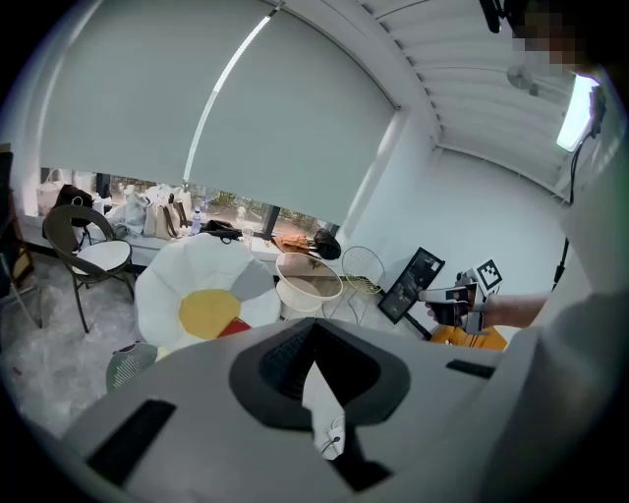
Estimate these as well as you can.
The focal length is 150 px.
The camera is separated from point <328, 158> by 4.3 feet.
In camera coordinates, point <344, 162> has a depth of 4.7 feet.
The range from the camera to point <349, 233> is 5.9 feet.
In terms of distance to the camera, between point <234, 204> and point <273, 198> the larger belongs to point <234, 204>.
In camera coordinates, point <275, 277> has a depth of 4.6 feet.
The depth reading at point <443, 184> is 5.7 feet.
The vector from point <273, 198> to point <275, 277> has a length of 2.5 feet.
